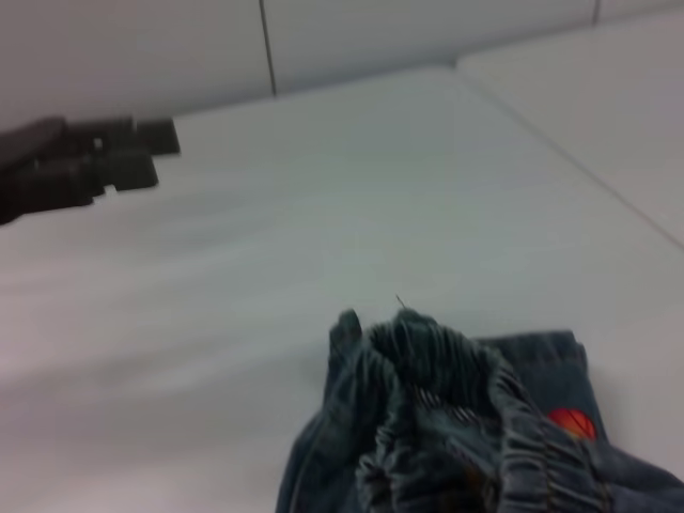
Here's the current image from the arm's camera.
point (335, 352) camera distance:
379 millimetres
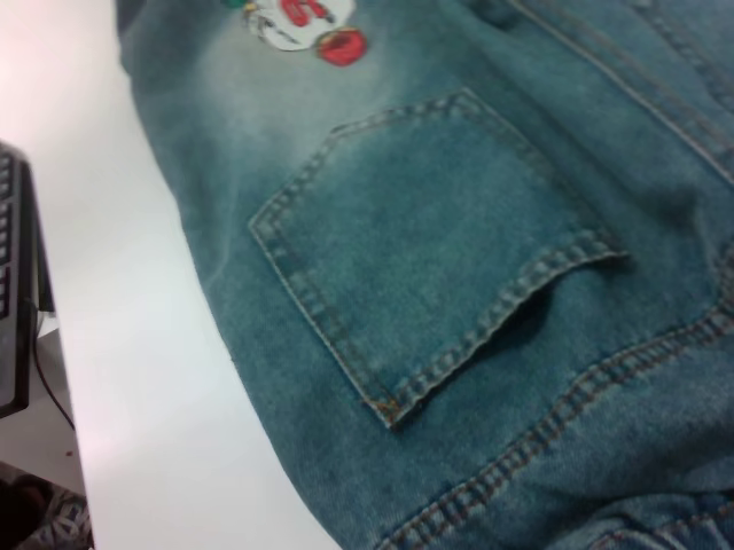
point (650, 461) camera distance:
236 millimetres
